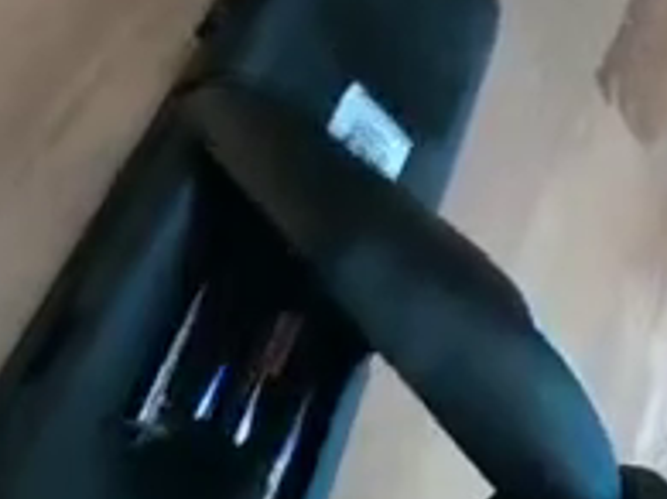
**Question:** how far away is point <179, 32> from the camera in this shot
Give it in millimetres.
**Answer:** 207 mm

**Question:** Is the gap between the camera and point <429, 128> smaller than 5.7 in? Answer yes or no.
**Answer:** No

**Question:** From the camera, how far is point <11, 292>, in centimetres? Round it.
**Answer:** 16 cm

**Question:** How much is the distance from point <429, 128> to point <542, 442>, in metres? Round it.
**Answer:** 0.11 m

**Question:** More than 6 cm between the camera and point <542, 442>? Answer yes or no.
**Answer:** Yes

